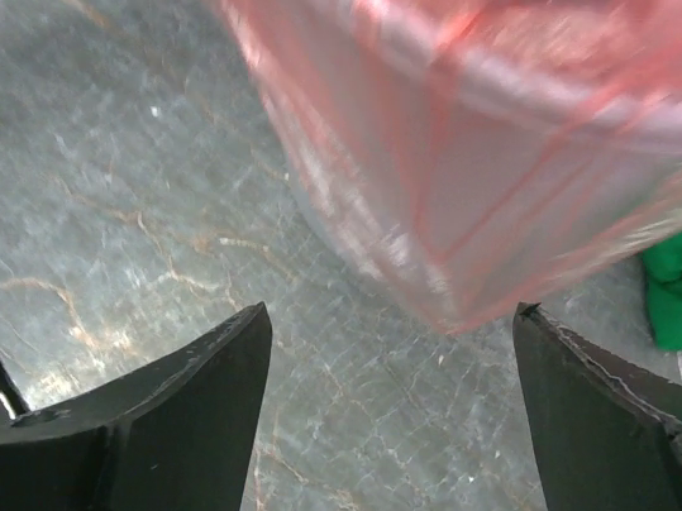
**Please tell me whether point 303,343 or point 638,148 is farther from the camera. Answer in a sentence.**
Between point 303,343 and point 638,148, the one lying at greater depth is point 303,343.

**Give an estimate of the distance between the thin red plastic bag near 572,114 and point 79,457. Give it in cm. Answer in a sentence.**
The thin red plastic bag near 572,114 and point 79,457 sit about 11.2 cm from each other.

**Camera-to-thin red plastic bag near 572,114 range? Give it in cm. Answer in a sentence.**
The distance from the camera to the thin red plastic bag near 572,114 is 11.8 cm.

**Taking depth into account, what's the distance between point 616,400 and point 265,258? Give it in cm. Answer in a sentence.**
In the real scene, point 616,400 and point 265,258 are separated by 31.7 cm, point to point.

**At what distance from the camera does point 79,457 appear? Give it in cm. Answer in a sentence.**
Measured from the camera, point 79,457 is 6.4 cm away.

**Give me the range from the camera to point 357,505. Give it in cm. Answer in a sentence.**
Measured from the camera, point 357,505 is 34.0 cm away.

